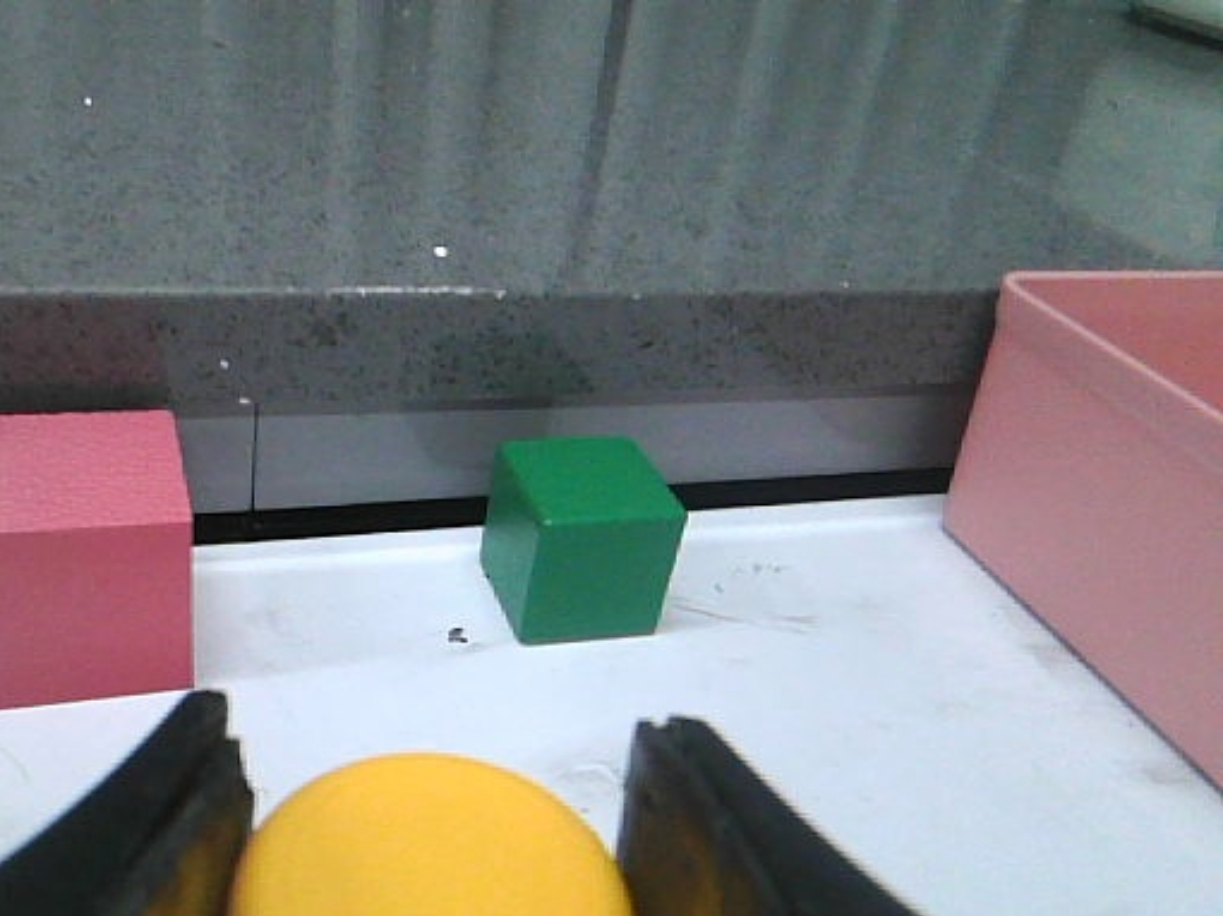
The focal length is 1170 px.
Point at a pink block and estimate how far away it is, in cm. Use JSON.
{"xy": [68, 504], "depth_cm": 30.9}
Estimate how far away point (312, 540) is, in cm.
41.5
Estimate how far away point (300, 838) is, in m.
0.110
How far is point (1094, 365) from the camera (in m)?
0.382
